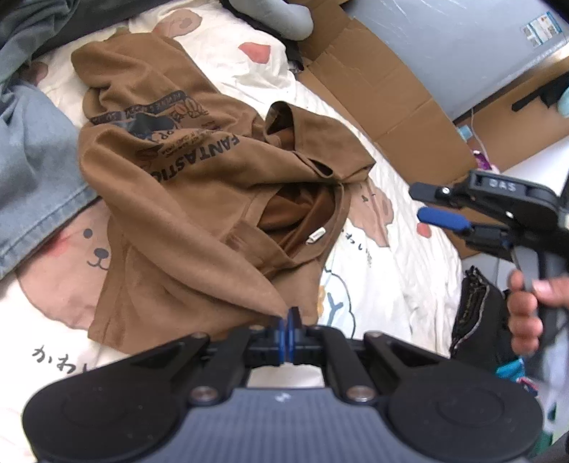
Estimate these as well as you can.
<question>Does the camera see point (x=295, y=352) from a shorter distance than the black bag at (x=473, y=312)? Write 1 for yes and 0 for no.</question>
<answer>1</answer>
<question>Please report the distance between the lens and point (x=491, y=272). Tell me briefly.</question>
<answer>Close to 22.9 in.</answer>
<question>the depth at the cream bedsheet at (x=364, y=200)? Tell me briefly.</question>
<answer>Roughly 20.1 in from the viewpoint.</answer>
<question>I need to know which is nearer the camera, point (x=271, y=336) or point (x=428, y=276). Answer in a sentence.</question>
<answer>Point (x=271, y=336) is closer to the camera.</answer>
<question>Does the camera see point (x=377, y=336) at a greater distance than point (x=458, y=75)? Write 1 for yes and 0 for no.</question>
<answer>0</answer>
